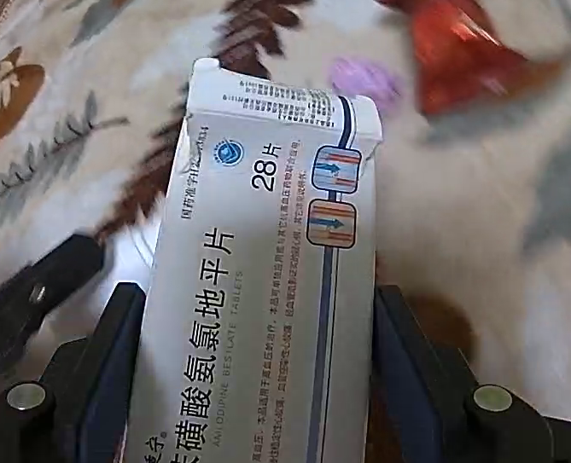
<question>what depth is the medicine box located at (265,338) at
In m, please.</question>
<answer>about 0.111m</answer>
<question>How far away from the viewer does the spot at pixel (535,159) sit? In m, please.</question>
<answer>about 0.179m</answer>
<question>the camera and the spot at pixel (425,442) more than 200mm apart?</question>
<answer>nope</answer>
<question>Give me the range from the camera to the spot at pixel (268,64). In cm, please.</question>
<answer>about 27.0cm</answer>
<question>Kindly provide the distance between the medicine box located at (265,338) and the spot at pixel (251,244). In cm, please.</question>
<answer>about 2.2cm</answer>
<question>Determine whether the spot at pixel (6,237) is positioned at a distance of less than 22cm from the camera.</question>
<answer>nope</answer>
